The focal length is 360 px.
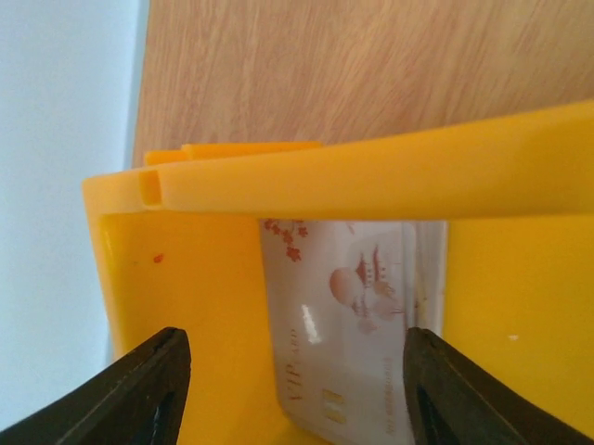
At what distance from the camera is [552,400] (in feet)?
0.34

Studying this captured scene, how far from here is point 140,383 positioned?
70mm

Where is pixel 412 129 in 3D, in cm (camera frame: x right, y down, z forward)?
(3.8, -2.9, 11.5)

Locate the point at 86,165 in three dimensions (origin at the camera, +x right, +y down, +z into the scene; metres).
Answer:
(-0.133, -0.035, 0.231)

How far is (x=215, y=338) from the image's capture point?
11.8cm

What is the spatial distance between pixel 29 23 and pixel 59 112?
46mm

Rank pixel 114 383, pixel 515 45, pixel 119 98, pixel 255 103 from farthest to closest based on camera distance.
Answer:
pixel 119 98
pixel 255 103
pixel 515 45
pixel 114 383

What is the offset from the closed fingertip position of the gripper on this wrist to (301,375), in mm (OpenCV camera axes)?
(2, 23, 37)

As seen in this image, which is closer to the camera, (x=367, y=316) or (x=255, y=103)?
(x=367, y=316)

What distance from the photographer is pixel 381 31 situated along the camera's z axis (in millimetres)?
116

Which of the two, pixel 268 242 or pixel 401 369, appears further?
pixel 268 242

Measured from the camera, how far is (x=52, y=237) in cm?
24.0

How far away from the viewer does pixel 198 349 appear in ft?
0.37

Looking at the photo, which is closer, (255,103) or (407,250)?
(407,250)

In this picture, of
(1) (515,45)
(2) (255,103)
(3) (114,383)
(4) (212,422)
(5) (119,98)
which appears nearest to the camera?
(3) (114,383)

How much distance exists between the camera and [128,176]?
7.6 cm

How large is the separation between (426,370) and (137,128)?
202 millimetres

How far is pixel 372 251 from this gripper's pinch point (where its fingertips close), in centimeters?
3.4

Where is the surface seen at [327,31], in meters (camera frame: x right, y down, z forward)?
(0.012, -0.066, 0.127)

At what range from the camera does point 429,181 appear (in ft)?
0.14

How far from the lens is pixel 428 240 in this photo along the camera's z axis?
0.335 feet

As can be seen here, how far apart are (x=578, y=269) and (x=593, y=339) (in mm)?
19

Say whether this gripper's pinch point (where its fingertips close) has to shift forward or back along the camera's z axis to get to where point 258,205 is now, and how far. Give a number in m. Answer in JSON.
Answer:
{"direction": "back", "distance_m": 0.036}

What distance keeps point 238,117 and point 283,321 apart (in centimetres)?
9.0

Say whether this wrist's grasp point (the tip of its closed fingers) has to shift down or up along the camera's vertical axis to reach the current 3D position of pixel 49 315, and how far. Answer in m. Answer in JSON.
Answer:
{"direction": "down", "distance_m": 0.039}

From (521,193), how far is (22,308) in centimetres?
31.0

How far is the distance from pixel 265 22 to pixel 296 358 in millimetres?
129
